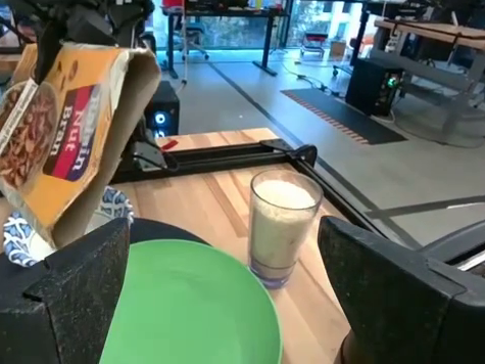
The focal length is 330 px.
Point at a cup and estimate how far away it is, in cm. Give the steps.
Location: (287, 194)
Endpoints: (282, 285), (287, 171)
Apparent size = √((287 − 282)² + (285 − 171)²) = 114 px
Real size ≈ 15.3 cm
Distance from the camera = focal length × real size ÷ apparent size = 330 × 15.3 ÷ 114 = 44.3 cm
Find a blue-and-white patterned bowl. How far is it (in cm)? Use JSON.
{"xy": [26, 247], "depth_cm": 46.7}
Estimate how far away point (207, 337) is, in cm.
37.8
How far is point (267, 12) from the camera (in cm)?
434.6
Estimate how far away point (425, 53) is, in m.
3.215
